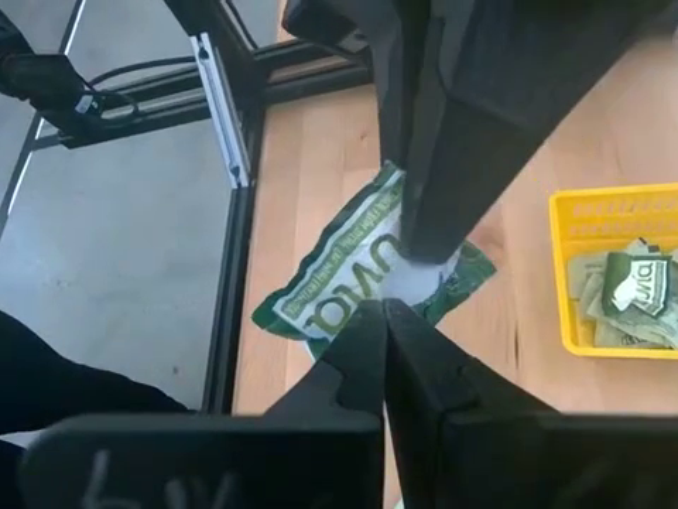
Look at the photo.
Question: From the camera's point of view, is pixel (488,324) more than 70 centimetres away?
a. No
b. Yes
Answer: a

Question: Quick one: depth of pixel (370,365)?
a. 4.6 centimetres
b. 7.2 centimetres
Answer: b

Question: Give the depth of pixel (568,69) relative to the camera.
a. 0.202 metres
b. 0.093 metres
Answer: b

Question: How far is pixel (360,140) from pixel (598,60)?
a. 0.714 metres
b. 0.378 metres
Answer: b

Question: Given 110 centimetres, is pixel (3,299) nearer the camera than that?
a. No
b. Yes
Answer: a

